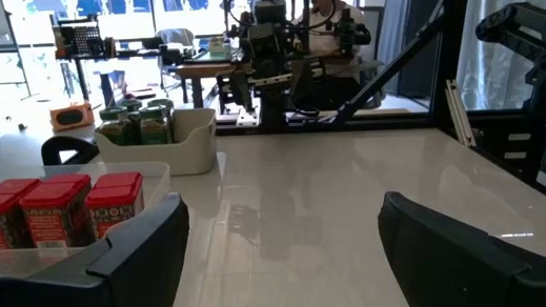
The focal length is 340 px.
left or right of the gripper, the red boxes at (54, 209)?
It's left for the red boxes at (54, 209).

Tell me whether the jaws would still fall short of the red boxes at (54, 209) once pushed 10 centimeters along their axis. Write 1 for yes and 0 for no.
1

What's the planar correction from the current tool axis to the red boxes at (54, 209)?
It's 18.9 centimeters to the left and 9.8 centimeters down.

